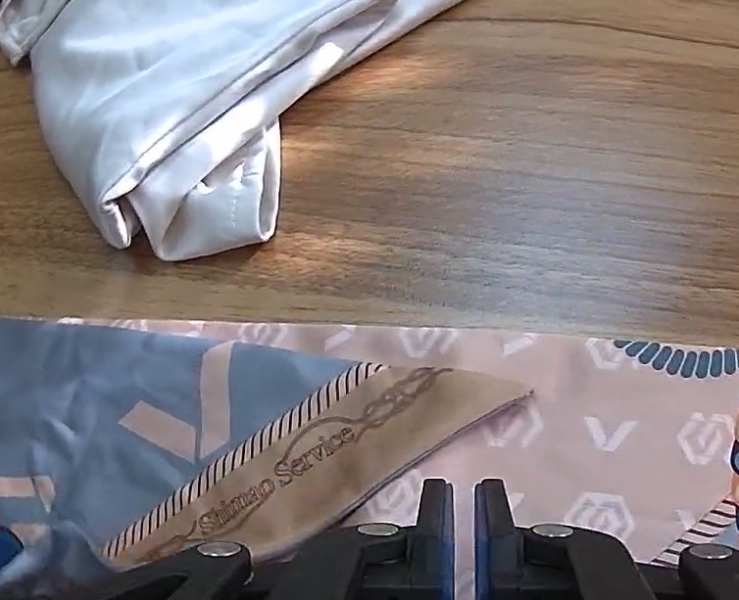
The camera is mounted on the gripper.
Operator: Which is farther from the spot the photo was taken from, the point at (517, 345) or the point at (8, 232)?
Robot: The point at (8, 232)
Operator: What distance is the point at (117, 25) from the camera at?
Robot: 12.5in
Operator: 5.7in — is the point at (122, 563) closer than that to the camera? Reply YES or NO.
Robot: NO
Operator: how far the point at (383, 353) from the point at (8, 232)
Robot: 7.8in
Operator: what is distance of the point at (714, 165) to the camera
Robot: 8.5in
